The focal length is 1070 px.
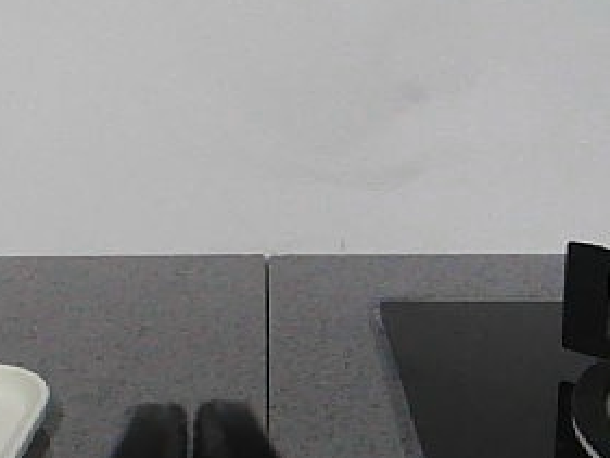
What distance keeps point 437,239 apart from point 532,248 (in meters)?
0.06

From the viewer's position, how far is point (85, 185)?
0.68 metres

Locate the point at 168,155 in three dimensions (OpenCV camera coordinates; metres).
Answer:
(-0.088, -0.048, 0.681)

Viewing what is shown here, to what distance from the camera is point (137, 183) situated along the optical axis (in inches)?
26.98

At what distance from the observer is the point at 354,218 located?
69.9cm

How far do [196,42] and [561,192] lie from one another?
249 mm

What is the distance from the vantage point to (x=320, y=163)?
2.256ft

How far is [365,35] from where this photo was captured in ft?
2.18

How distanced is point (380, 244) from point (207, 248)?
113 millimetres

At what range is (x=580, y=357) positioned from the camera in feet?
1.76

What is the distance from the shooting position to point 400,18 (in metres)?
0.66

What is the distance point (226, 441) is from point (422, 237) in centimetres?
60.7

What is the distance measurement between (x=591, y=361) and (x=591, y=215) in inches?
7.69

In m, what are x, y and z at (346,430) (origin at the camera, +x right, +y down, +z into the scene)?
(0.017, 0.087, 0.466)

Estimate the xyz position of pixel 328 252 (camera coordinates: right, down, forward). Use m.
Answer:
(0.015, 0.015, 0.706)

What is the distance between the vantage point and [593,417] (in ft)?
1.49

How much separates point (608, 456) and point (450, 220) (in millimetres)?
295

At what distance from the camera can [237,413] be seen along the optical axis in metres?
0.11
